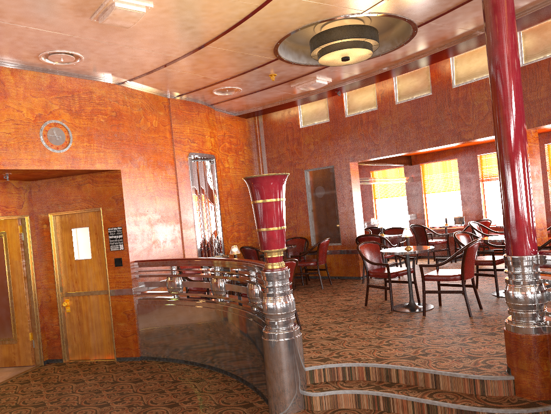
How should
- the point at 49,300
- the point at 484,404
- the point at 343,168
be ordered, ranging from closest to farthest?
the point at 484,404
the point at 49,300
the point at 343,168

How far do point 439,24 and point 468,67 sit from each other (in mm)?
1655

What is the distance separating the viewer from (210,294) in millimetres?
5497

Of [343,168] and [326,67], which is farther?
[343,168]

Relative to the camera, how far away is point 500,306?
17.8 feet

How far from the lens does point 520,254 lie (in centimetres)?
333

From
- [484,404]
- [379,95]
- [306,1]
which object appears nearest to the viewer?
[484,404]

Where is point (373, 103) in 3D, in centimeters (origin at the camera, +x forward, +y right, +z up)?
(797, 163, 183)

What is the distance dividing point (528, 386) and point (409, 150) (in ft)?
15.6

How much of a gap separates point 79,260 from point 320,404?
159 inches

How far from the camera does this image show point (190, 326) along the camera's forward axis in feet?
18.6

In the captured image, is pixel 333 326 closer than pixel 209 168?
Yes

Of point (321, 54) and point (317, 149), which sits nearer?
point (321, 54)

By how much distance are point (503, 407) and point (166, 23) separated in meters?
4.25

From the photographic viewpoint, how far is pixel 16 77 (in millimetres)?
5211

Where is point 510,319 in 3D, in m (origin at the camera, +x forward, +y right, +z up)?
(3.43, 1.69, -0.76)

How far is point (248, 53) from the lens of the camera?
560 centimetres

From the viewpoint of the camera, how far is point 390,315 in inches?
218

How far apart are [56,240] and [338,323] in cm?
390

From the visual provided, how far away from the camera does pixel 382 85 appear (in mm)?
7783

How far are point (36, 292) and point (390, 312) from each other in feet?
15.0

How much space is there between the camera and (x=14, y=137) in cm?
516

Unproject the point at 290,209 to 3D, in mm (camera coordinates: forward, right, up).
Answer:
(9214, 286, 81)
